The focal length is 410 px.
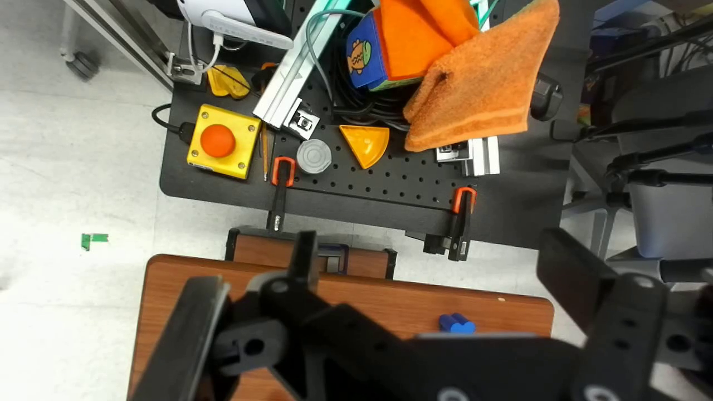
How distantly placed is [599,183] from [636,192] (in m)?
0.57

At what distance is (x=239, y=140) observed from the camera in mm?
575

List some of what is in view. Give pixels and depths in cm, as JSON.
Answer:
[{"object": "button box", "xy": [224, 144], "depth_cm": 54.8}]

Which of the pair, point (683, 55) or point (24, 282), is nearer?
point (683, 55)

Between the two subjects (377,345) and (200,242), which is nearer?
(377,345)

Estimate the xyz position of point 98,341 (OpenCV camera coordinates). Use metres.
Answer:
(-0.788, 0.425, 1.246)

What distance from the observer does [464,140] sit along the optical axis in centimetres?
65.7

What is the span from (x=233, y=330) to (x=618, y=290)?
10.5 centimetres

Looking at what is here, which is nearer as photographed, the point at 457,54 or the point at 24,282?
the point at 457,54

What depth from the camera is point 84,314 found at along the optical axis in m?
1.24

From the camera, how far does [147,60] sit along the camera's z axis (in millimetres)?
649

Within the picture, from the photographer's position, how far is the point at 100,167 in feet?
4.01

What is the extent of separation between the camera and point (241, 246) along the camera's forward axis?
3.826ft

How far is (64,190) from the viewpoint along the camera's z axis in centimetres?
120.7

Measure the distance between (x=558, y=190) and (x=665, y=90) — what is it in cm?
31.7

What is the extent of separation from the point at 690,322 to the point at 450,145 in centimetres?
57.1

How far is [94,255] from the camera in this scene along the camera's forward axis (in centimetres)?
123.1

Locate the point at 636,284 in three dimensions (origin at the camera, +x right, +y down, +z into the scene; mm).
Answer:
(79, 23, 115)
